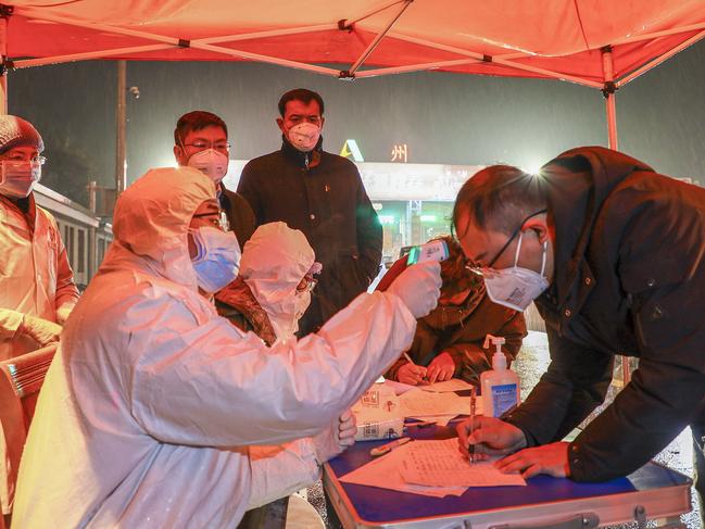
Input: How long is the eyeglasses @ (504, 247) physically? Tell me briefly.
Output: In real life, the eyeglasses @ (504, 247) are about 0.18 m long.
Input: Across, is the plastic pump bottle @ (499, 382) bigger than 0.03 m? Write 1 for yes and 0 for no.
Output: 1
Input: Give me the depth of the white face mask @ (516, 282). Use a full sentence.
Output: Relative to the camera, the white face mask @ (516, 282) sits at a depth of 1.65 m.
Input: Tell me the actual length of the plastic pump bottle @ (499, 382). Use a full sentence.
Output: Measured along its longest side, the plastic pump bottle @ (499, 382) is about 0.17 m.
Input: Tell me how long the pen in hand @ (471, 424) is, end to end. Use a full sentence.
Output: Measured end to end, the pen in hand @ (471, 424) is approximately 0.14 m.
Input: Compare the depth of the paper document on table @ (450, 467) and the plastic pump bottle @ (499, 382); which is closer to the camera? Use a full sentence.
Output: Of the two, the paper document on table @ (450, 467) and the plastic pump bottle @ (499, 382), the one nearest the camera is the paper document on table.
